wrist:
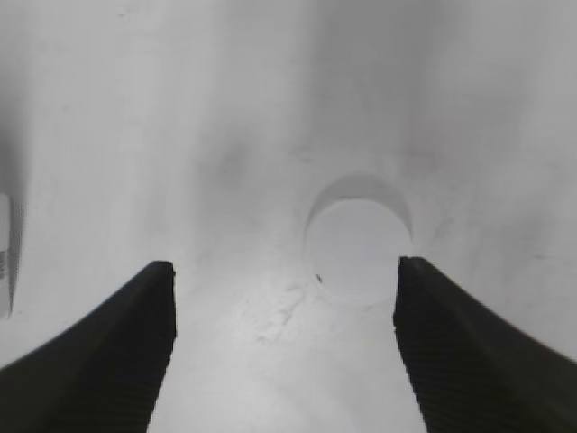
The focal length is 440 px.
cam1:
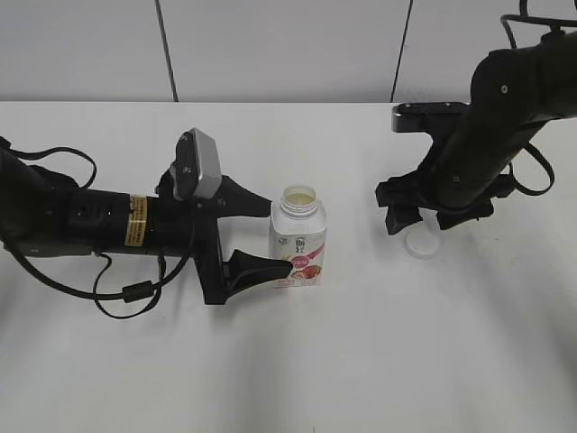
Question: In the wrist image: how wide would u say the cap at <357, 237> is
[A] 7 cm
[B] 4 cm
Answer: [B] 4 cm

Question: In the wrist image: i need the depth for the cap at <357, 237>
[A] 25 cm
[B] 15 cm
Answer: [B] 15 cm

